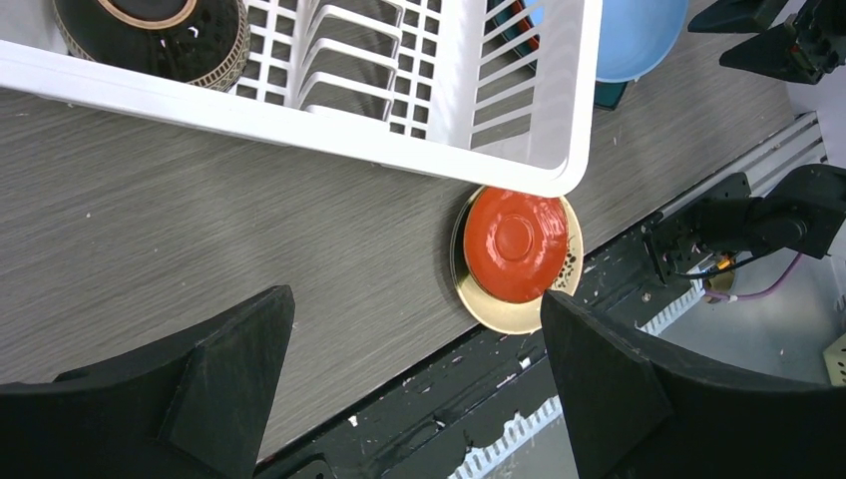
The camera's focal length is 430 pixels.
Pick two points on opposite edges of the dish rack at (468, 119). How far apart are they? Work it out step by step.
Physical size ≈ 27.7 cm
Opposite edges: (48, 98), (592, 98)
Size in pixels = 592 − 48 = 544 px
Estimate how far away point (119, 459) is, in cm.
6.5
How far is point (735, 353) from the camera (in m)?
0.570
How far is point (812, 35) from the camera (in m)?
0.341
